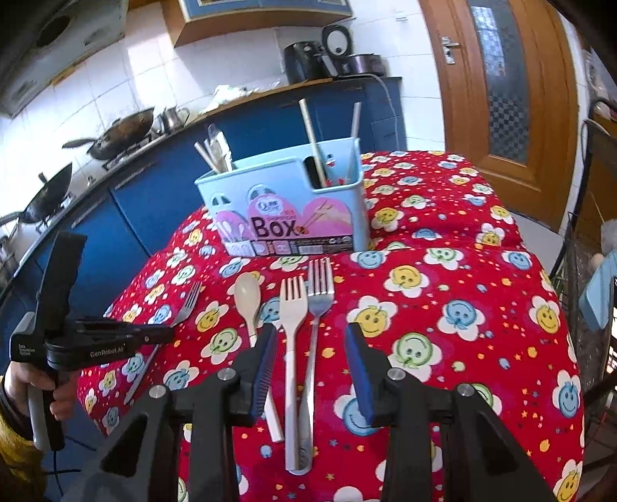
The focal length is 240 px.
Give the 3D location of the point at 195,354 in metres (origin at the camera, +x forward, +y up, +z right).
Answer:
(0.190, -0.095, -0.106)

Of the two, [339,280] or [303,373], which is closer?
[303,373]

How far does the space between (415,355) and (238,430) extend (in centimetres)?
13.5

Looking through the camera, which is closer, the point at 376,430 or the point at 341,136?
the point at 376,430

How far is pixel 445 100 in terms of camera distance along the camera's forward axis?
3.342ft

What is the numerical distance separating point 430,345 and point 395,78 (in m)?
1.59

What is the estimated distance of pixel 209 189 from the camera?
25.7 centimetres

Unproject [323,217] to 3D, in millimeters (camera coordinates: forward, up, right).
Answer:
(237, 33, 15)

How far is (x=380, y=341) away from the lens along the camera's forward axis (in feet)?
0.52

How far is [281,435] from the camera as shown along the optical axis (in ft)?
0.39

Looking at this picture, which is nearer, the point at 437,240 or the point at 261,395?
the point at 261,395

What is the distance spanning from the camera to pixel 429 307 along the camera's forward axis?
0.17m

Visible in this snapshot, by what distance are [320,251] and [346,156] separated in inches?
4.34

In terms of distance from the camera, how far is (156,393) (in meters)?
0.06

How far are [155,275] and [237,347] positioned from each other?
0.786ft

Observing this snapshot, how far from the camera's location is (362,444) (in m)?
0.10

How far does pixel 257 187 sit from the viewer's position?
0.23 m

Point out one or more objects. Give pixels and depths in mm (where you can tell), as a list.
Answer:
- beige spoon (247, 295): 223 mm
- beige plastic fork (293, 306): 206 mm
- wooden door (499, 76)
- wire rack (581, 271)
